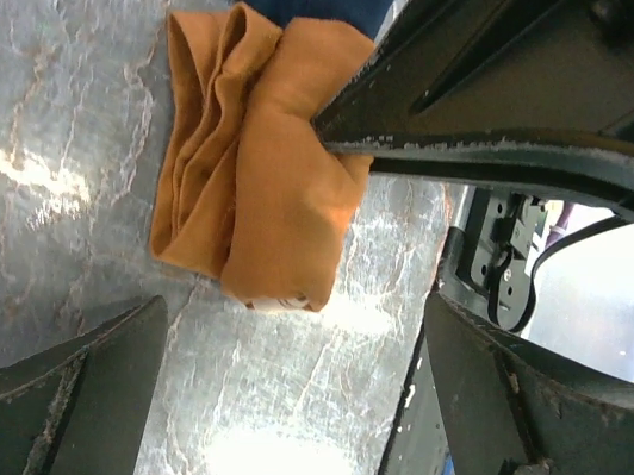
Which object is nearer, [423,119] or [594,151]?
[594,151]

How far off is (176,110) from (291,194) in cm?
4.9

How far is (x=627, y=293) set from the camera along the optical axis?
0.522 metres

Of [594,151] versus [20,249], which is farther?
[20,249]

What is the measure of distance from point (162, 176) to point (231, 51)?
0.044 m

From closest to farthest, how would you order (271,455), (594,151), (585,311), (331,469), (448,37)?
1. (594,151)
2. (448,37)
3. (271,455)
4. (331,469)
5. (585,311)

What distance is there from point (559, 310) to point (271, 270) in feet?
1.092

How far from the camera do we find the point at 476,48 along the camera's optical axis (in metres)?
0.110

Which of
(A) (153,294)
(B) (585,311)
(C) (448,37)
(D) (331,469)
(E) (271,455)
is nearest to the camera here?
(C) (448,37)

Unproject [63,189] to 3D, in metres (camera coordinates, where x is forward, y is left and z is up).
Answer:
(0.129, 0.072, 0.013)

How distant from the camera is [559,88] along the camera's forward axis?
0.100 meters

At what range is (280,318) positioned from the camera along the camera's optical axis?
0.187 meters

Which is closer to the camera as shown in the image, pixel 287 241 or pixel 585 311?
pixel 287 241

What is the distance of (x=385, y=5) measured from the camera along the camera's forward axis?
17.3 centimetres

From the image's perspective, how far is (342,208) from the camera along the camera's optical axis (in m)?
0.140

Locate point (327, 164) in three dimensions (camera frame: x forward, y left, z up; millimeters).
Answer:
(140, -3, 22)

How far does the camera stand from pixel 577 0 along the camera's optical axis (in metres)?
0.101

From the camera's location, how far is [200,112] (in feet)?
0.488

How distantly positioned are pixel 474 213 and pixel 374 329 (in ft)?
0.336

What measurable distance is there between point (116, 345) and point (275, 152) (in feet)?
0.222

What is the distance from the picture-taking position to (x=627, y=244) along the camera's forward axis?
0.509 metres

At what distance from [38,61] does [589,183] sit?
0.483ft

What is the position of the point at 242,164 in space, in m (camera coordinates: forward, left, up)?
(0.139, 0.022, 0.022)
